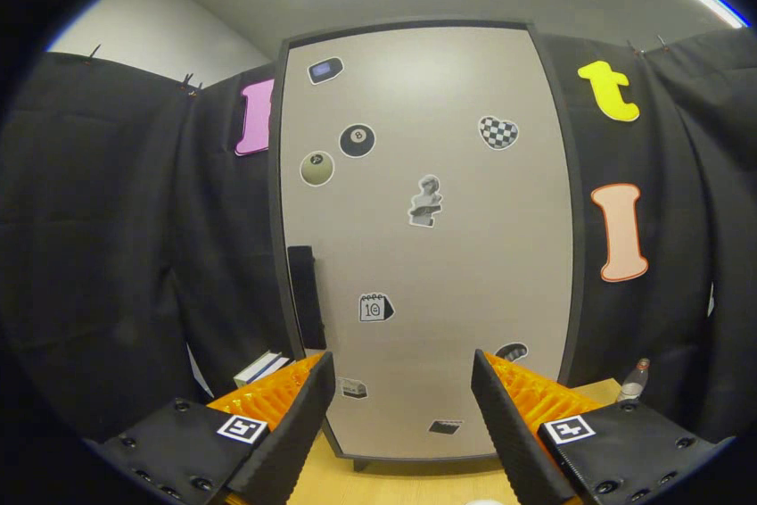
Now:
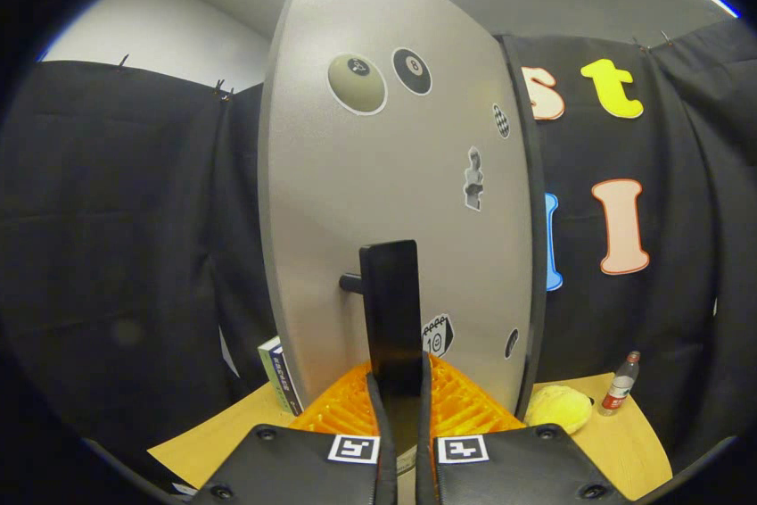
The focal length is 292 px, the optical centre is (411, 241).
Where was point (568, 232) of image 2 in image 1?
hidden
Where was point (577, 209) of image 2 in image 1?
hidden
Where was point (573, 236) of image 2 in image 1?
hidden
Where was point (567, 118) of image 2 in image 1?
hidden
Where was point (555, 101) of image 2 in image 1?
hidden
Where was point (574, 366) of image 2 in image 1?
hidden
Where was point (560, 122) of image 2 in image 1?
hidden
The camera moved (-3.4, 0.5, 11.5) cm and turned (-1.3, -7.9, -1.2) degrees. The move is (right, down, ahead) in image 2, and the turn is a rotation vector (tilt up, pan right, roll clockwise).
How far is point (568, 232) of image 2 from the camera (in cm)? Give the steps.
Same point in image 1: hidden, so can't triangulate
Estimated depth ≈ 68.3 cm
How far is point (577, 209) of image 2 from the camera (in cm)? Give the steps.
Same point in image 1: hidden, so can't triangulate
Estimated depth ≈ 67.0 cm
